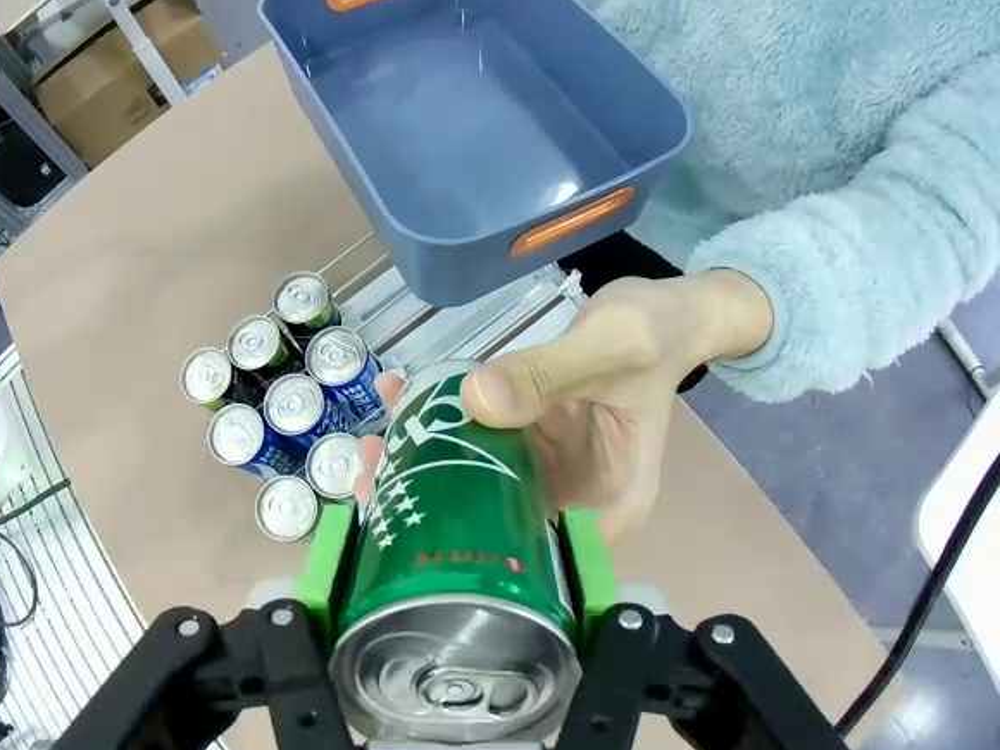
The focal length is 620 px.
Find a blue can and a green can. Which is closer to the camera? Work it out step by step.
Blue can: pixel (243, 443), depth ≈ 49.1 cm
Green can: pixel (454, 654), depth ≈ 9.9 cm
Comparison: 9.9 < 49.1
Answer: green can
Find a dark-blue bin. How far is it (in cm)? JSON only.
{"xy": [495, 133], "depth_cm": 45.1}
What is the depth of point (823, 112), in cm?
37.0
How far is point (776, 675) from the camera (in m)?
0.08
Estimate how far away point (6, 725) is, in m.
0.62
